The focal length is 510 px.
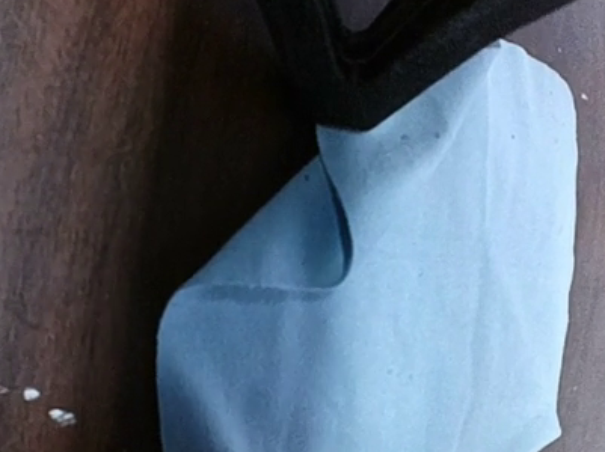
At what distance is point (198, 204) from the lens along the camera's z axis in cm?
9.2

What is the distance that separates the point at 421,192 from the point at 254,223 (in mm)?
45

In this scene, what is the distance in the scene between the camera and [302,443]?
103 millimetres

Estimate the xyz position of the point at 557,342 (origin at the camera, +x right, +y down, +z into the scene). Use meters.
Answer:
(0.087, 0.038, 0.156)

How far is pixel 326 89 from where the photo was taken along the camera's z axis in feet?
0.294

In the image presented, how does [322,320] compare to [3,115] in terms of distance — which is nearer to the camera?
[3,115]

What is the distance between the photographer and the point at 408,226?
4.66 inches

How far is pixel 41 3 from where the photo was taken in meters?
0.076

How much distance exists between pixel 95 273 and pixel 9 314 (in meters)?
0.017

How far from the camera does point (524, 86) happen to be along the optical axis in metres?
0.146

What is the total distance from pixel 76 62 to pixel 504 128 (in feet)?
0.375

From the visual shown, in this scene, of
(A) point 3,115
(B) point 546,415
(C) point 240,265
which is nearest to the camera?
(A) point 3,115

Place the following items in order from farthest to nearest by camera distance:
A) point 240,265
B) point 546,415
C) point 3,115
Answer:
point 546,415, point 240,265, point 3,115

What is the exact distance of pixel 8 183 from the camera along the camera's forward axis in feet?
0.243

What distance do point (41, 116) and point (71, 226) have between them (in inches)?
0.77

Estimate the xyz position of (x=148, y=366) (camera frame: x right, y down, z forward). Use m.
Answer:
(-0.027, 0.025, 0.086)

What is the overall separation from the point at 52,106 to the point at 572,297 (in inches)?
6.57

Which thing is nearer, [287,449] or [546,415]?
[287,449]

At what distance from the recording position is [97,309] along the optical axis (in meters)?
0.082

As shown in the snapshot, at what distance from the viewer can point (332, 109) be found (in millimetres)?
95

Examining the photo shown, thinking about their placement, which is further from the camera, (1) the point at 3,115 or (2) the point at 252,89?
(2) the point at 252,89

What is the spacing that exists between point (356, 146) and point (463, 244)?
4.2 cm

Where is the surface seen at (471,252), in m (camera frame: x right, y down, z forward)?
(0.045, 0.007, 0.131)
